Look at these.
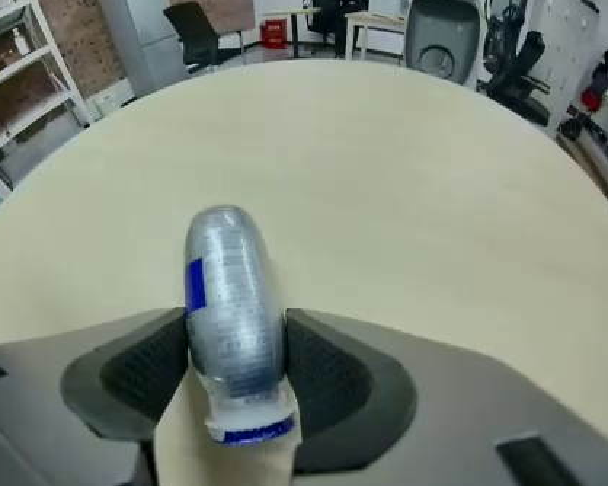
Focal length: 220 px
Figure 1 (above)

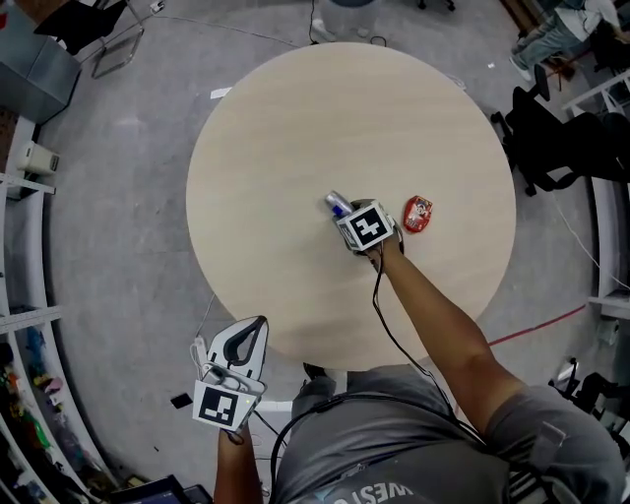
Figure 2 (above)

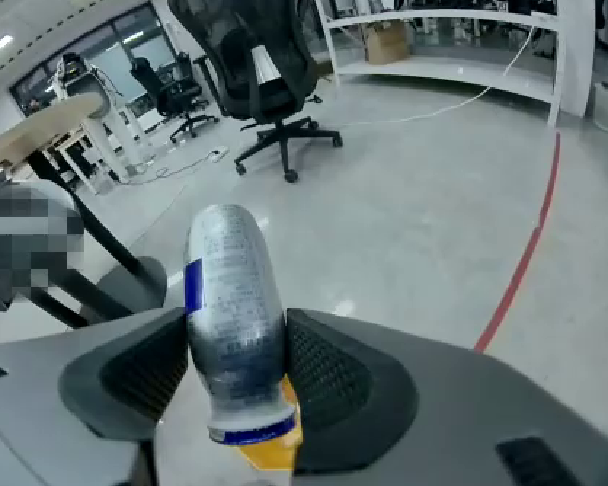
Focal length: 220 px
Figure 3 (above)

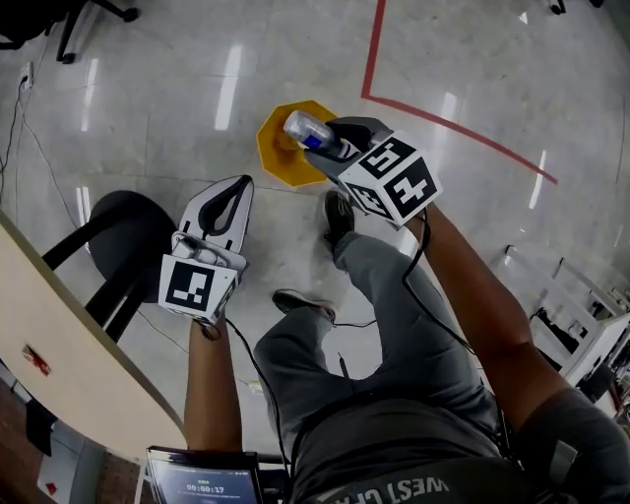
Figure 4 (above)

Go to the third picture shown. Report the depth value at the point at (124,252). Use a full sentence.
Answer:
Measured from the camera, the point at (124,252) is 86.8 centimeters away.
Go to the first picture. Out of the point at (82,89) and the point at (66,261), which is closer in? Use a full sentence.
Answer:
The nearer to the camera, of the point at (82,89) and the point at (66,261), is the point at (66,261).
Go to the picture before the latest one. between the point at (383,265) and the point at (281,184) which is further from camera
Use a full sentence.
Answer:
Given the point at (383,265) and the point at (281,184), the farther one from the lens is the point at (281,184).
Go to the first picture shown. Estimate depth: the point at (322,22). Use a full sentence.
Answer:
The point at (322,22) is at a depth of 259.8 centimeters.
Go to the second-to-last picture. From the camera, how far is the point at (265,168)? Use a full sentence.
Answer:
Measured from the camera, the point at (265,168) is 132.2 centimeters away.
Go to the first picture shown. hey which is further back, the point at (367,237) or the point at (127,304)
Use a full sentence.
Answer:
Comparing the point at (367,237) with the point at (127,304), the object at greater depth is the point at (367,237).
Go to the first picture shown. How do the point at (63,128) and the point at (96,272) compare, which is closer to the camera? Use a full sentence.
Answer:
Between the point at (63,128) and the point at (96,272), the one closer to the camera is the point at (96,272).
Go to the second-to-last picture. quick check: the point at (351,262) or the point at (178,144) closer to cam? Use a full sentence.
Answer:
Looking at the point at (351,262) and the point at (178,144), the camera sits closer to the point at (351,262).
